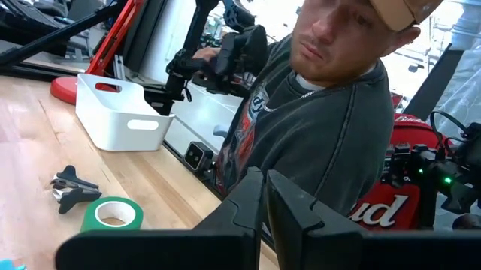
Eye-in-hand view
<question>The green tape within 200 millimeters of the fingers' ends? Answer yes or no.</question>
<answer>No</answer>
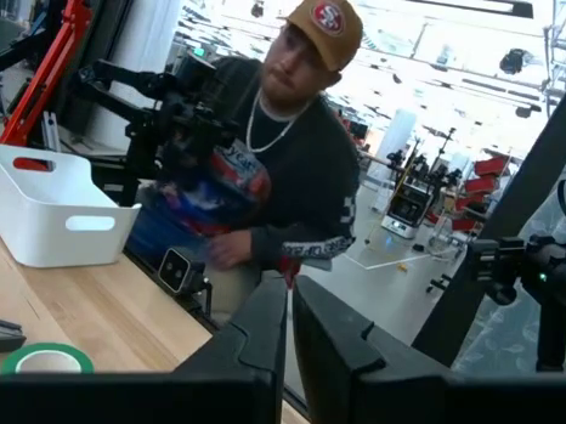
<question>The green tape within 100 millimeters of the fingers' ends? Answer yes or no.</question>
<answer>No</answer>
